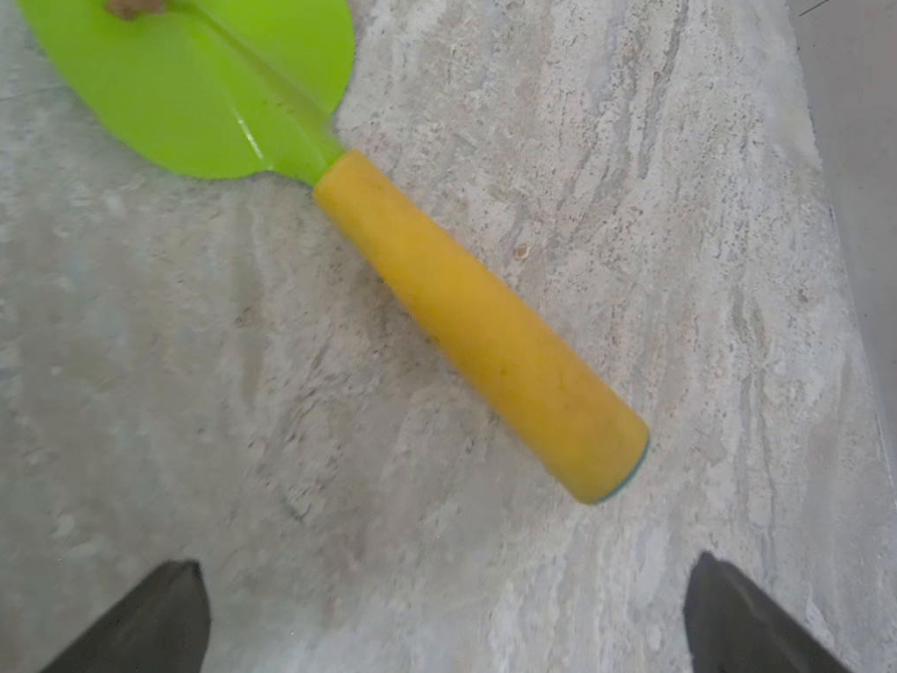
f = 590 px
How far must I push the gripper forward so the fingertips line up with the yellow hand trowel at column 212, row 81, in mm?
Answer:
The yellow hand trowel at column 212, row 81: 78 mm.
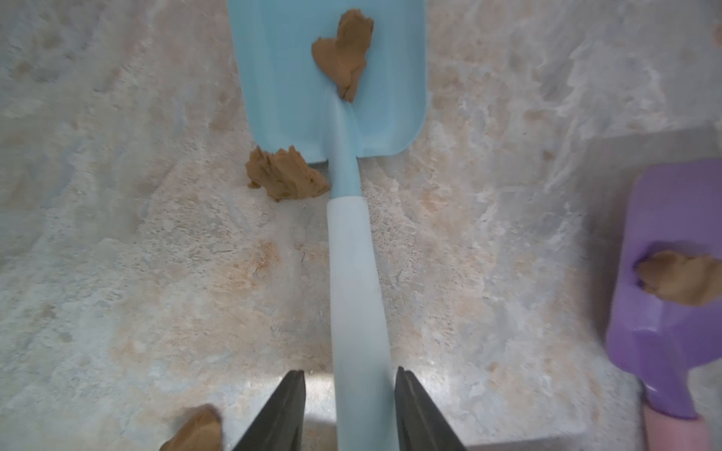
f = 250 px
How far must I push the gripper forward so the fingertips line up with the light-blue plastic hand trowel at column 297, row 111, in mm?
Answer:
The light-blue plastic hand trowel at column 297, row 111: 59 mm.
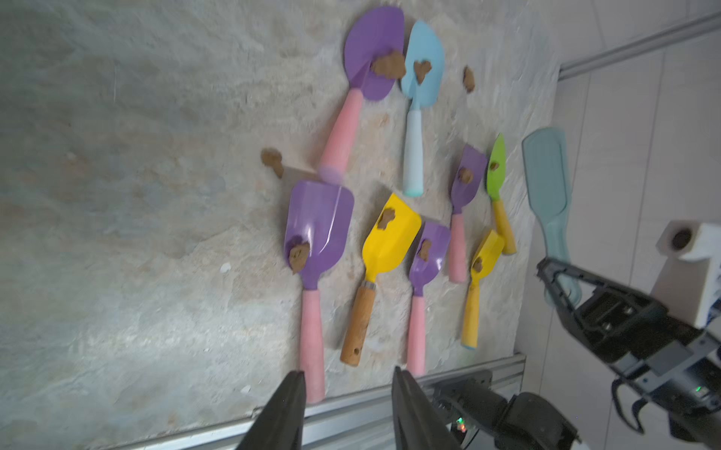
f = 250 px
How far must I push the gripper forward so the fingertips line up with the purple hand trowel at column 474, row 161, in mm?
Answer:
The purple hand trowel at column 474, row 161: 341 mm.
